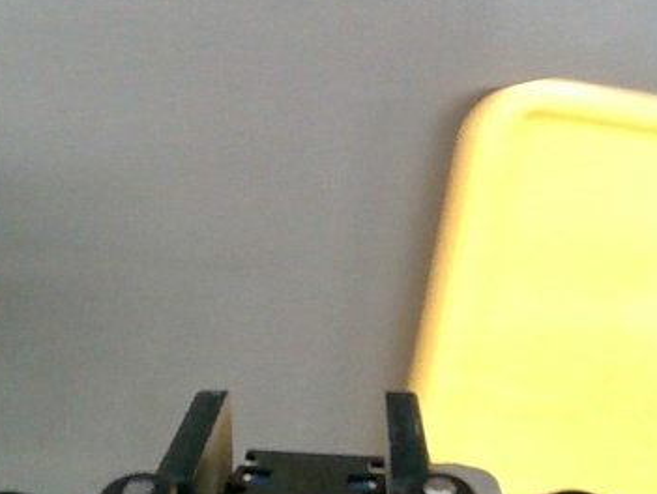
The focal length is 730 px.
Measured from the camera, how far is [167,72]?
1.292 ft

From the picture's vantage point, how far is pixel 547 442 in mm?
481

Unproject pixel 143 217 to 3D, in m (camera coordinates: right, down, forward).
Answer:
(-0.106, -0.017, 0.417)

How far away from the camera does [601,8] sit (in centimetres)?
40.3

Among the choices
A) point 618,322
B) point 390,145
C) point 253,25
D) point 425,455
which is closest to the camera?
point 425,455

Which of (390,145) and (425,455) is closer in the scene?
(425,455)

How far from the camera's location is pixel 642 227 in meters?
0.441

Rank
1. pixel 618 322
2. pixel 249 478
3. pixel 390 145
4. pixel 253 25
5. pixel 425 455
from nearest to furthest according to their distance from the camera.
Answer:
pixel 425 455 < pixel 249 478 < pixel 253 25 < pixel 390 145 < pixel 618 322

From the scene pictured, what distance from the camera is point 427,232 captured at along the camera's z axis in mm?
433

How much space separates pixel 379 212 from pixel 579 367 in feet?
0.547

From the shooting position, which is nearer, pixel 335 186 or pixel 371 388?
pixel 335 186

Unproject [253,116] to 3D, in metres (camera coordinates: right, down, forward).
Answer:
(-0.042, -0.074, 0.405)

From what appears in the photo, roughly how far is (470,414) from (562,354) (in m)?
0.069

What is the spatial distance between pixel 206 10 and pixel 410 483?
32.2 cm

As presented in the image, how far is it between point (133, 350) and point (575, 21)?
1.060ft

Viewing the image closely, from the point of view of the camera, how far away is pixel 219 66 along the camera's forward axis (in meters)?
0.395

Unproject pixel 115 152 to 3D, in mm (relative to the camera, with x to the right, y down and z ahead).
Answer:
(-120, -53, 405)

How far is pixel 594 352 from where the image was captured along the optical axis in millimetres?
464

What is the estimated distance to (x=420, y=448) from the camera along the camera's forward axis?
13.8cm

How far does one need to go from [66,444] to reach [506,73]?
34.6 centimetres

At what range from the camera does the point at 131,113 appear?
399 millimetres

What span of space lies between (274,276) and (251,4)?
0.157 m
